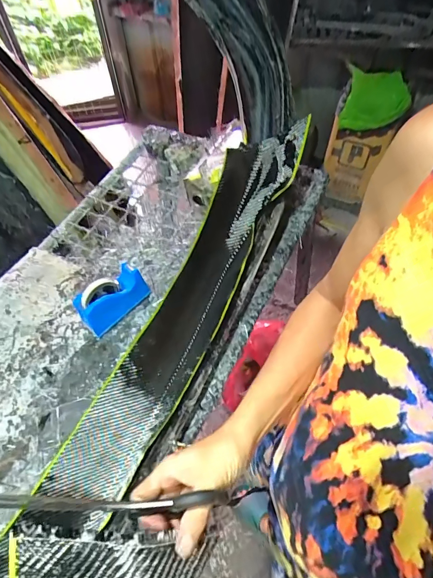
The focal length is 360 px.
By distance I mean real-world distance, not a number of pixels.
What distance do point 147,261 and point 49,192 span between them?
959 millimetres

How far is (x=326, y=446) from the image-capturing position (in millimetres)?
335

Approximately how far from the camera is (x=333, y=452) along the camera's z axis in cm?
32.7

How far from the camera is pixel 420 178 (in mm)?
255

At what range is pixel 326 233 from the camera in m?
2.077

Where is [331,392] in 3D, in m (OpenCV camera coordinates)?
(0.104, 0.094, 0.327)

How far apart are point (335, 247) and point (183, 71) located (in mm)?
1208

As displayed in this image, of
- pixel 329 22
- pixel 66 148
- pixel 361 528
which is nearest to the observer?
pixel 361 528

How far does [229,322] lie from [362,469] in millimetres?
471

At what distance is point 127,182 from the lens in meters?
1.114

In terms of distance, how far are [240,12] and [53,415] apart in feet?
3.286

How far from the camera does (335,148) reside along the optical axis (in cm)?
182.0

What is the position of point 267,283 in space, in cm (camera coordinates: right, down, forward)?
(12.3, -1.2, 86.3)

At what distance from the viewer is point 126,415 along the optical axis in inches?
25.64

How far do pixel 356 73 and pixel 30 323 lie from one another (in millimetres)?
1649

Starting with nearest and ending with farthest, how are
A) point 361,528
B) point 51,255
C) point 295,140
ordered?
1. point 361,528
2. point 295,140
3. point 51,255

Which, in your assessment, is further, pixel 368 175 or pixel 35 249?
pixel 368 175

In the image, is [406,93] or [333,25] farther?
[406,93]

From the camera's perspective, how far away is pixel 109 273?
0.931m

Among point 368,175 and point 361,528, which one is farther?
point 368,175

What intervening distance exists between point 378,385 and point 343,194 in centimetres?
193.3

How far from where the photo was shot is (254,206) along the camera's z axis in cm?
85.7

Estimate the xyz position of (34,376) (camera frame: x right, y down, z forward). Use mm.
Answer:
(-390, 189, 773)
